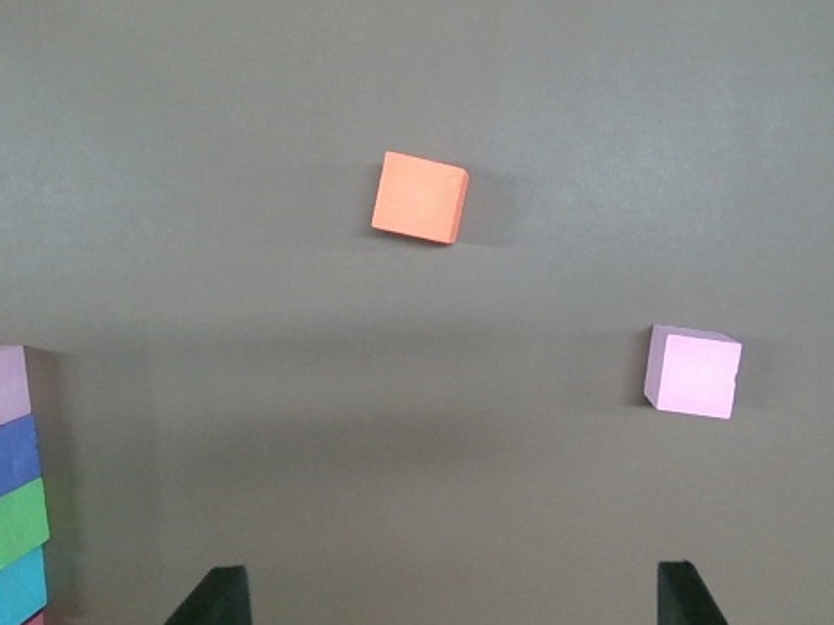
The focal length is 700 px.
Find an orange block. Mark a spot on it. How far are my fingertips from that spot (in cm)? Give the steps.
Where the fingertips would meet: pixel (456, 572), depth ~ 16.4 cm
Orange block: pixel (419, 201), depth ~ 53.4 cm
Ahead = object depth - fingertip depth = 53.4 - 16.4 = 37.0 cm
Right of the fingertips ~ -5.2 cm
Down from the fingertips ~ -15.1 cm
Total distance = sqrt(ahead**2 + right**2 + down**2) = sqrt(37.0**2 + (-5.2)**2 + (-15.1)**2) = 40.3 cm
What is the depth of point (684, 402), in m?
0.549
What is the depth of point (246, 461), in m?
0.622
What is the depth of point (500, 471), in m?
0.619
